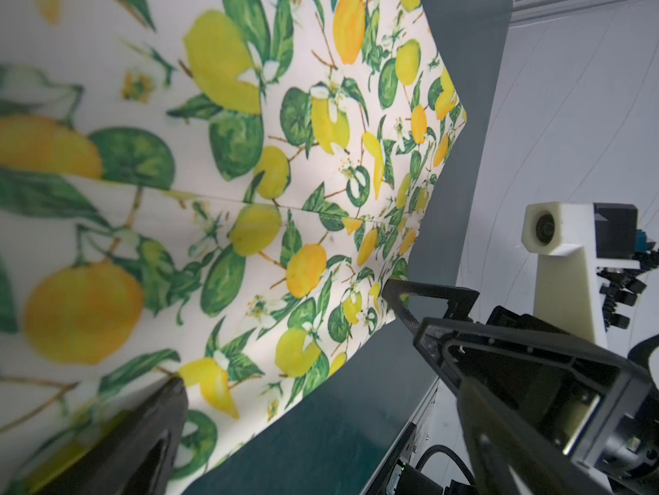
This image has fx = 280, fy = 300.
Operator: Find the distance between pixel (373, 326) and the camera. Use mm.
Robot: 227
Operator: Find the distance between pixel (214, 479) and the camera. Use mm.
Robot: 121
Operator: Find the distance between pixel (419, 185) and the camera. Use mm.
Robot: 230
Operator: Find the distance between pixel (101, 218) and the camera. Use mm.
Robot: 65
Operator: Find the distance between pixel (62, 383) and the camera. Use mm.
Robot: 66
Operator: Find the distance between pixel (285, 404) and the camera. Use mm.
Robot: 146
